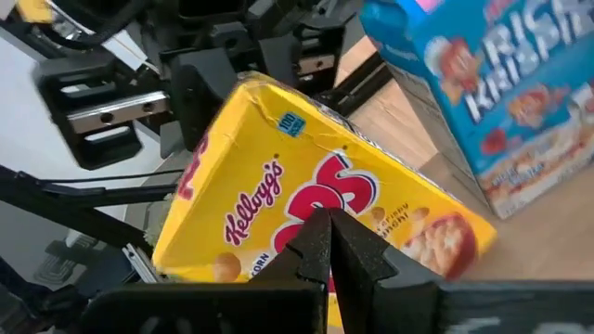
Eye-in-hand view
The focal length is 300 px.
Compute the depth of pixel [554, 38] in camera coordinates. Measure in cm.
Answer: Roughly 9.9 cm
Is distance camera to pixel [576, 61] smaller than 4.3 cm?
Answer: No
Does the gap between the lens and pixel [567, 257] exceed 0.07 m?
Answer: Yes
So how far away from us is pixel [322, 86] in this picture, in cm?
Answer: Roughly 24.7 cm
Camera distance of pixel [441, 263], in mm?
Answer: Roughly 139 mm
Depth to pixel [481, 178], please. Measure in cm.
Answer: Roughly 13.1 cm
